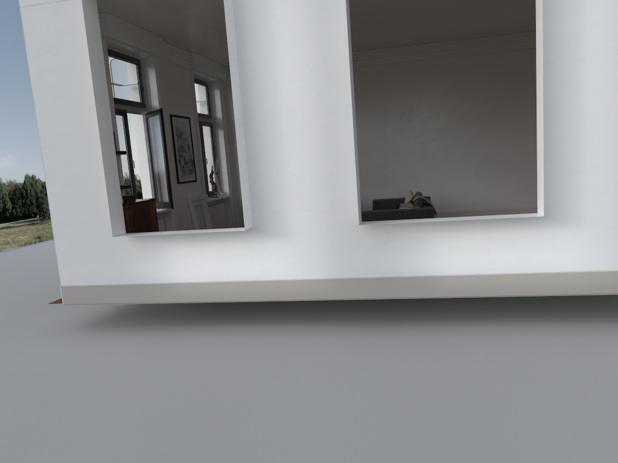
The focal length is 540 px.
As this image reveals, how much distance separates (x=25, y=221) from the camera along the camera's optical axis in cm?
1095

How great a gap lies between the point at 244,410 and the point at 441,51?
1002 cm

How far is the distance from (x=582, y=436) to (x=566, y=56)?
12.0 feet

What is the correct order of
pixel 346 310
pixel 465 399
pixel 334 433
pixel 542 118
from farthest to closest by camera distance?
pixel 346 310 > pixel 542 118 > pixel 465 399 > pixel 334 433

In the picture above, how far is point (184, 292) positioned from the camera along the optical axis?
21.5 ft

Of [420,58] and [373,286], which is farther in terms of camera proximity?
[420,58]

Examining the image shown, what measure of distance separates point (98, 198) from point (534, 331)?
5.32 metres

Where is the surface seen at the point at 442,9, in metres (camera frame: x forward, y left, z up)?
(9.23, -2.31, 4.03)

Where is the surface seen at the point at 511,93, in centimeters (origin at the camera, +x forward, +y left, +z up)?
(1181, -447, 331)

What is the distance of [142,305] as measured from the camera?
8.15 metres

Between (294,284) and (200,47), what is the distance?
6.62 m

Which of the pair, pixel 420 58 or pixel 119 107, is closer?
pixel 119 107

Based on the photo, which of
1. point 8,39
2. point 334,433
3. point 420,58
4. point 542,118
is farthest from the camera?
point 420,58

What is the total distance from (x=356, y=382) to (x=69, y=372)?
3036mm

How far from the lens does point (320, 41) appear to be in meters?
5.77

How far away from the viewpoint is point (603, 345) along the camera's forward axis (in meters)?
5.25

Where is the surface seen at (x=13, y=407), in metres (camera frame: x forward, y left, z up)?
(4.82, 2.66, -1.48)

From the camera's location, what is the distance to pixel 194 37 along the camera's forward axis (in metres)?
9.88

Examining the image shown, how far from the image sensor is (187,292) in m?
6.56

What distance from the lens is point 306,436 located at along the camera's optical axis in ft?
12.9

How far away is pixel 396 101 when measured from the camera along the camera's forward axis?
1232 cm

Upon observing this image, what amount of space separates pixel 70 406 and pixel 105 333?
7.20 ft

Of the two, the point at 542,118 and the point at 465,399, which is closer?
the point at 465,399
